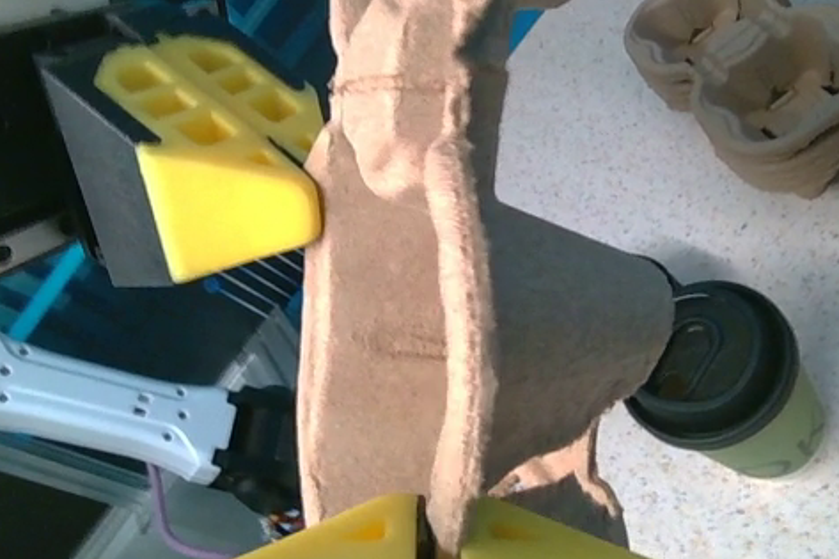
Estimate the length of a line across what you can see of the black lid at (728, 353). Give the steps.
Actual size ≈ 8.3 cm
Endpoints: (688, 447), (755, 292)
Size in pixels = √((755 - 688)² + (447 - 292)²) = 169 px
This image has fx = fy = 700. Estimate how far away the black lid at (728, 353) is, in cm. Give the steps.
Depth = focal length · actual size / size in pixels = 700 · 8.3 / 169 = 34.4 cm
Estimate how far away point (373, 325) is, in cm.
14.8
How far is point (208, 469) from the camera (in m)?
0.503
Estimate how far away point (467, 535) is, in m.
0.075
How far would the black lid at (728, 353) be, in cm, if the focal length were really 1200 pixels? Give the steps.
Depth = focal length · actual size / size in pixels = 1200 · 8.3 / 169 = 58.9 cm
